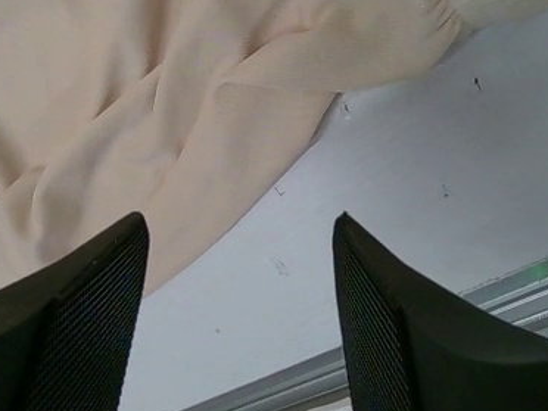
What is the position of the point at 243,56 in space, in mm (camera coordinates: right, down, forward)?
(-12, -61, 231)

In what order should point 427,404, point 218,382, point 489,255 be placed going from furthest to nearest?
point 218,382 → point 489,255 → point 427,404

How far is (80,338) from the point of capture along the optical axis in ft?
0.315

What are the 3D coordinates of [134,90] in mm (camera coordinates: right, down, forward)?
(-62, -52, 254)

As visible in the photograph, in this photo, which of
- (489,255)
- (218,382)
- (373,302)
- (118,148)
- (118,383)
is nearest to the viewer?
(373,302)

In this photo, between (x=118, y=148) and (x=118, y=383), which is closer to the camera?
(x=118, y=383)

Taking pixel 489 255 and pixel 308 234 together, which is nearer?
pixel 489 255

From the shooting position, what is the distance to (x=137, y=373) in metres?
0.380

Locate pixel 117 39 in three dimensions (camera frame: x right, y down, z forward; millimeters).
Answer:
(-67, -71, 240)

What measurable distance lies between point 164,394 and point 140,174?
0.568 ft

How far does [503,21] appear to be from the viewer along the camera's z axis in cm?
19.7

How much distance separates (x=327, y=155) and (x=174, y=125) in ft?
0.231

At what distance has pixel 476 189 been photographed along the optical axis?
0.238 meters

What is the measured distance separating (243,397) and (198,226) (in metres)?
0.131

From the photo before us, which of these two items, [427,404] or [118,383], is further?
[118,383]

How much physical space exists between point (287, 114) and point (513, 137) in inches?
3.50

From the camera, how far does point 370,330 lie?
9.9 centimetres

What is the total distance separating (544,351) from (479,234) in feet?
0.632

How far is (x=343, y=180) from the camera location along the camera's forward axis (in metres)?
0.253

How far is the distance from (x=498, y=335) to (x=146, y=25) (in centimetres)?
20.0

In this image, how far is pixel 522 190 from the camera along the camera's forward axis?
23.3cm

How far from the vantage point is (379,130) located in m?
0.234

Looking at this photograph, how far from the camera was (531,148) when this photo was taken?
22.1 centimetres
